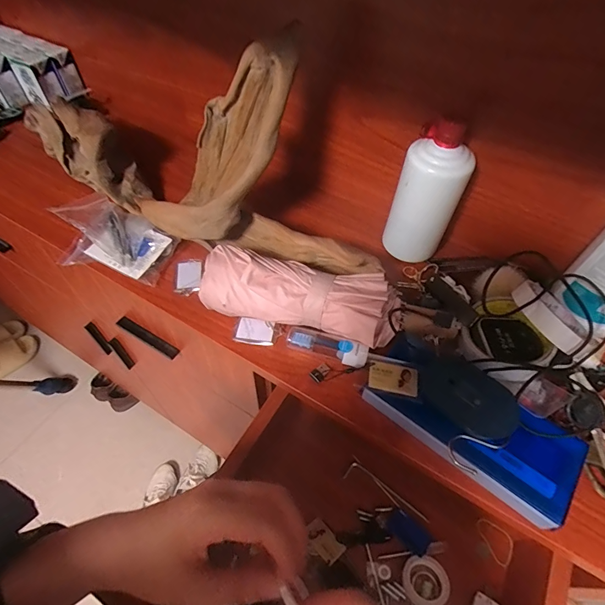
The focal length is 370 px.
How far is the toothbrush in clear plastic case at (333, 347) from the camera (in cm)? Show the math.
Opposite edges: (287, 333), (367, 359)
True size ≈ 9.5 cm
Apparent size = √((367 - 287)² + (359 - 333)²) = 84 px
Distance from the camera = focal length × true size / apparent size = 370 × 9.5 / 84 = 41.8 cm
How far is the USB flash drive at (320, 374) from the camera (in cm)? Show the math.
Opposite edges: (313, 380), (328, 365)
True size ≈ 2.4 cm
Apparent size = √((328 - 313)² + (380 - 365)²) = 21 px
Distance from the camera = focal length × true size / apparent size = 370 × 2.4 / 21 = 42.3 cm
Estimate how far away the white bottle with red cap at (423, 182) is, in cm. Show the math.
Opposite edges: (459, 122), (395, 258)
True size ≈ 18.7 cm
Apparent size = √((459 - 395)² + (258 - 122)²) = 150 px
Distance from the camera = focal length × true size / apparent size = 370 × 18.7 / 150 = 46.1 cm
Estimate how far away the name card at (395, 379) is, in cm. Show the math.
Opposite edges: (368, 373), (417, 383)
True size ≈ 5.2 cm
Apparent size = √((417 - 368)² + (383 - 373)²) = 50 px
Distance from the camera = focal length × true size / apparent size = 370 × 5.2 / 50 = 38.5 cm
